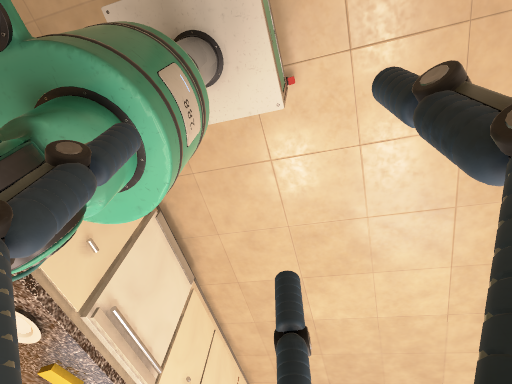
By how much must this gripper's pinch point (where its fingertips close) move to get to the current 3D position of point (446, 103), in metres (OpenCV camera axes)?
(0.048, -0.018, -0.079)

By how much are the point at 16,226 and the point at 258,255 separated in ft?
6.698

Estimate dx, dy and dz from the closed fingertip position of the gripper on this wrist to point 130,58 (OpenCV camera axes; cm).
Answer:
(-20.7, -20.9, 35.1)

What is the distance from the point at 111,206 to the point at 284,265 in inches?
63.86

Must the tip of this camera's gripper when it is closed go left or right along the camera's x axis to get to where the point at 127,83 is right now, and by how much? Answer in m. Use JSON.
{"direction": "left", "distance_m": 0.196}

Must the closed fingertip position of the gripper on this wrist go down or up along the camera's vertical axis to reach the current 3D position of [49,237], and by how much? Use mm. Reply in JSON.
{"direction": "down", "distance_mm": 20}

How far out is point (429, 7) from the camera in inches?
48.49

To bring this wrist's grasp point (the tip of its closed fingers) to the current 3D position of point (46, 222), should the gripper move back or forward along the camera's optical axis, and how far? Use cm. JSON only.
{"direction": "back", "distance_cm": 7.4}

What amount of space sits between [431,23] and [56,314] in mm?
1788

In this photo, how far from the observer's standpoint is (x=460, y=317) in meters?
2.144

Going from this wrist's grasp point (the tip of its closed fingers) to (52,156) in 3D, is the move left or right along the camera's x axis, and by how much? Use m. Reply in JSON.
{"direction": "left", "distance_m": 0.076}

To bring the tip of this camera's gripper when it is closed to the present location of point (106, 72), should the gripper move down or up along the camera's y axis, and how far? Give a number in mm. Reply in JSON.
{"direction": "up", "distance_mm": 169}

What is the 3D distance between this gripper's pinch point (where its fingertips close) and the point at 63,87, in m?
0.469

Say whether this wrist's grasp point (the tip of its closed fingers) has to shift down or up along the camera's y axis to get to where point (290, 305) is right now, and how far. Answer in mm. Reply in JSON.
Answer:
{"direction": "down", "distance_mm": 69}

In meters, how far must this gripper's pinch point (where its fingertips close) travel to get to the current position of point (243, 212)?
1.747

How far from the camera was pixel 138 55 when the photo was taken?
54.1cm

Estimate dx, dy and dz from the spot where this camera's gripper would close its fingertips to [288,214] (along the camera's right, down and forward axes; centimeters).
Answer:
(18.5, 13.8, 170.3)

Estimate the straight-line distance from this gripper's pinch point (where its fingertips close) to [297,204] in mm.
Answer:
1673

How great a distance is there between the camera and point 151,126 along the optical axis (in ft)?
1.674

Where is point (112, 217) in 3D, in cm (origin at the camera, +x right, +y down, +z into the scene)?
(-28.3, 5.0, 63.2)
